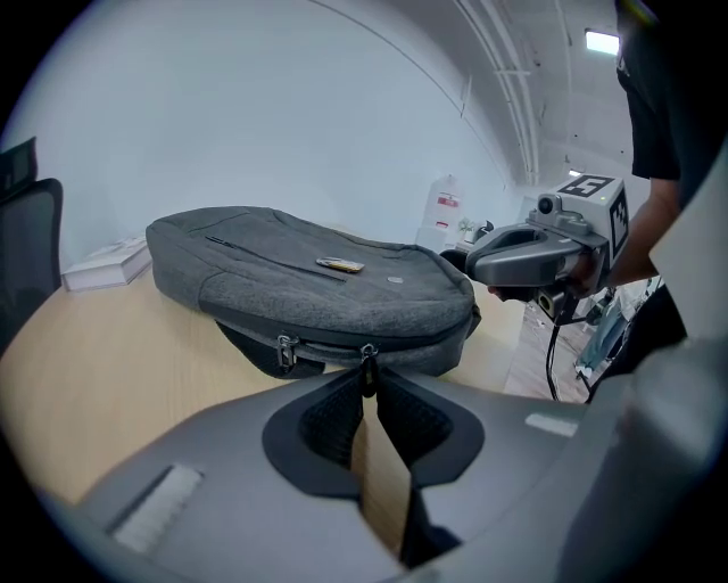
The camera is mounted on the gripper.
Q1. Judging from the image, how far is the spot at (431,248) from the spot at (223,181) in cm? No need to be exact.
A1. Roughly 150 cm.

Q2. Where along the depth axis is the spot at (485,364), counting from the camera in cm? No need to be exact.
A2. Roughly 16 cm.

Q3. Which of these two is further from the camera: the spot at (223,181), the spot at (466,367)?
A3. The spot at (223,181).

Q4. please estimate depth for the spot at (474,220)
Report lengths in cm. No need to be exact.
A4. Roughly 217 cm.

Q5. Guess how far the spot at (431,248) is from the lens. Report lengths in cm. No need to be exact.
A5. Roughly 144 cm.

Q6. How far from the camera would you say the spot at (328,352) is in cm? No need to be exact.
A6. Roughly 12 cm.

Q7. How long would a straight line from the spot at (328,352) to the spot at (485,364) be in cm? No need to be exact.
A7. Roughly 17 cm.

